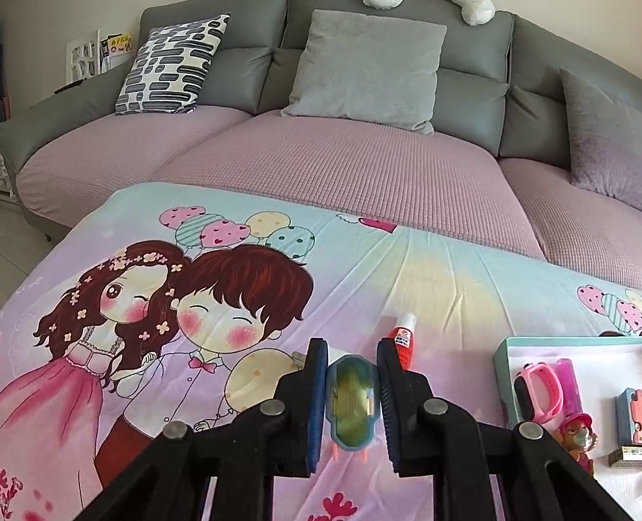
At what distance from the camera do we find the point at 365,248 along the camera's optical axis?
377 millimetres

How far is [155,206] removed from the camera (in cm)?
42.6

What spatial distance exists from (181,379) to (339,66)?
2.624 ft

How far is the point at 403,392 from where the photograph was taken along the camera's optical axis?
0.267ft

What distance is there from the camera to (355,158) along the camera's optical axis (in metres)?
0.587

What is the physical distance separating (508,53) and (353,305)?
1.060 metres

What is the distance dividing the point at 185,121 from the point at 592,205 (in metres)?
1.116

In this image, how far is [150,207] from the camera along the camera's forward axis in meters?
0.425

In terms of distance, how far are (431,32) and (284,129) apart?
0.538 m

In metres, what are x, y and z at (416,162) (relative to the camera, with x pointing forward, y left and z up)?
(0.598, -0.189, 0.200)

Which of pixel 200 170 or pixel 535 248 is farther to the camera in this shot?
pixel 200 170

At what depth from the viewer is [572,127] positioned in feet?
2.089

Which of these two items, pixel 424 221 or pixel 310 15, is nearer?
pixel 424 221

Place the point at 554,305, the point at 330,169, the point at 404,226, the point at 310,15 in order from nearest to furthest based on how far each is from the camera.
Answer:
the point at 554,305, the point at 404,226, the point at 330,169, the point at 310,15

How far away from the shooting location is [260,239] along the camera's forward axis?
37.8 centimetres

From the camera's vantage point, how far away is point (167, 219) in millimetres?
400

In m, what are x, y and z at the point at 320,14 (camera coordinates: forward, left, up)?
(0.756, 0.020, 0.756)

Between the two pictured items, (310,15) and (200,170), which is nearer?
(200,170)

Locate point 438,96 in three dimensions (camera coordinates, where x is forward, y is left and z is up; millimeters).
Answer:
(783, -329, 479)

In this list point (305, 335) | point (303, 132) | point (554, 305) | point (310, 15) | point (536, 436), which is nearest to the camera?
point (536, 436)

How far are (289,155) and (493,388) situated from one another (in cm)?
52.1

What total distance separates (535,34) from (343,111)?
759 millimetres

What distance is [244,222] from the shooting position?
40.5 cm
